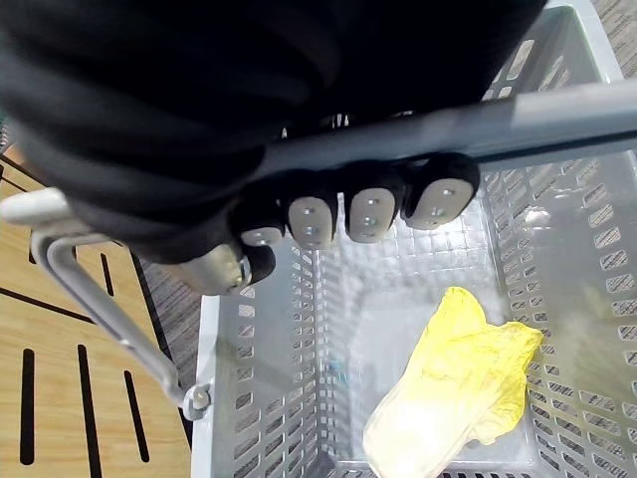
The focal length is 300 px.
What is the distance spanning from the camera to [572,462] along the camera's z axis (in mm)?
212

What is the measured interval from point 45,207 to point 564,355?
0.318 meters

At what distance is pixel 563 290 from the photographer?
0.731ft

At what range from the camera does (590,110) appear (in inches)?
3.16

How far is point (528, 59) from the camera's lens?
0.719 ft

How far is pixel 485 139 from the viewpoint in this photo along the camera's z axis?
82 mm

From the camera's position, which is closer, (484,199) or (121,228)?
(121,228)

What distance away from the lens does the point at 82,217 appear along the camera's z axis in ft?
0.231

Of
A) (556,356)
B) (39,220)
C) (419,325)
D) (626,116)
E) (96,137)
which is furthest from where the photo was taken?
(419,325)

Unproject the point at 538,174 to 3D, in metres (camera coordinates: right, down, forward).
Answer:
(0.179, -0.060, 0.237)

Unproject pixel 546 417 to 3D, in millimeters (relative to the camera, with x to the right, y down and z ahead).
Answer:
(195, 138, 248)

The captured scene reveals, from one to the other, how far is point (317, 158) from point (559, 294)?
24.2 cm

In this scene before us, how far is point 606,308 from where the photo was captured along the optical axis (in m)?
0.182

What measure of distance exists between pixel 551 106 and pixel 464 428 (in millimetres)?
265

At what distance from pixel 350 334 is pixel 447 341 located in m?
0.111

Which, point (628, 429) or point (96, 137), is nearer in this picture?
point (96, 137)

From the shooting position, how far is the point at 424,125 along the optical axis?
3.07 inches
